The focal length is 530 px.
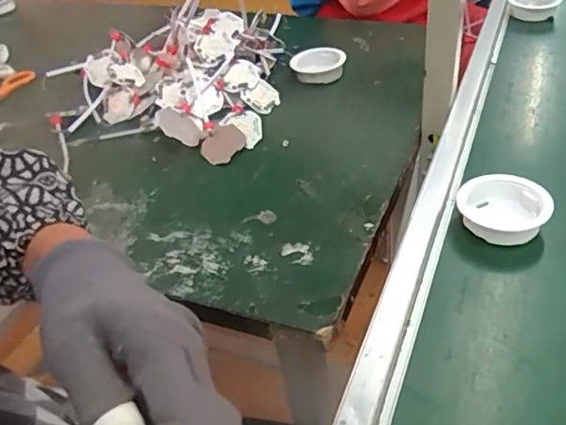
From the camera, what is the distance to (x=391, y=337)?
1.152 feet

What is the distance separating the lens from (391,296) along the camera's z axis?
37.5cm

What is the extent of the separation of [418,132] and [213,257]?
0.274 meters

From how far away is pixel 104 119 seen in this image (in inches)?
27.03

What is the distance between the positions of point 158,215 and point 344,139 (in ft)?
0.719

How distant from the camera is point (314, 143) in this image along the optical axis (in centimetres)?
60.5

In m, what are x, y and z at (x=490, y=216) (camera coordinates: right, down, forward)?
(0.180, 0.004, 0.450)

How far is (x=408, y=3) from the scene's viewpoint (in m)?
1.094

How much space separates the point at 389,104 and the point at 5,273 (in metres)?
0.477

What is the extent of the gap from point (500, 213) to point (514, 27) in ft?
1.403

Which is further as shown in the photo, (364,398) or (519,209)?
(519,209)

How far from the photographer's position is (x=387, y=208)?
0.506 meters

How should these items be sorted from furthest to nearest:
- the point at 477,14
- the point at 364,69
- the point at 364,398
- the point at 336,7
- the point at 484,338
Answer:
the point at 477,14
the point at 336,7
the point at 364,69
the point at 484,338
the point at 364,398

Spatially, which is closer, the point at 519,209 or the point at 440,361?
the point at 440,361

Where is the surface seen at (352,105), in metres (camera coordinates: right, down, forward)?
(0.088, -0.136, 0.675)

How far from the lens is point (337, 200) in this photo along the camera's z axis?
1.692 feet

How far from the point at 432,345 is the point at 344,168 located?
0.243 m

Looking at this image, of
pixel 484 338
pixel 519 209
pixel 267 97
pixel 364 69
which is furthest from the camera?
pixel 364 69

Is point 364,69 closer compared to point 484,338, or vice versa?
point 484,338

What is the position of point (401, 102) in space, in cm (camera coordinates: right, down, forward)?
(14.9, -13.8, 66.2)

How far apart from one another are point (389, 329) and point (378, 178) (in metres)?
0.210

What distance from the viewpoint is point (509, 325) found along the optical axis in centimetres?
35.5

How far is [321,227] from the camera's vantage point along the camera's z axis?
48.7 cm
